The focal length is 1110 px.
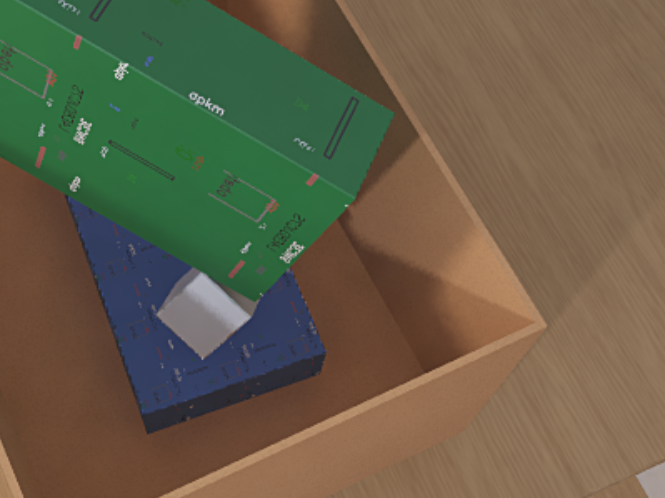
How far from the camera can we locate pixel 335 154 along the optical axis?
22.82 inches

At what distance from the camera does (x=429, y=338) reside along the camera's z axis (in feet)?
2.612

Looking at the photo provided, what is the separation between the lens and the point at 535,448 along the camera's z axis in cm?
82.3

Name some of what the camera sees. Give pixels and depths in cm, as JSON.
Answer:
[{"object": "box", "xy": [157, 105], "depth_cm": 57.1}]

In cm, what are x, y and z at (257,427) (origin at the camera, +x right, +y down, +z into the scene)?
(-5.5, 13.0, 80.4)

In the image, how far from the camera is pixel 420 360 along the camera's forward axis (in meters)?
0.832

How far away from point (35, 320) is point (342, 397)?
23.8 cm

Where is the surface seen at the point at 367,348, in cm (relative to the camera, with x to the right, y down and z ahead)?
(2.6, 7.6, 83.9)

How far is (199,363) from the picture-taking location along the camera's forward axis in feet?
2.515

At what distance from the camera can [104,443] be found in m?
0.787

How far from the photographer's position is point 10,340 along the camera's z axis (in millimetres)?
812

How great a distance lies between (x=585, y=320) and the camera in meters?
0.870
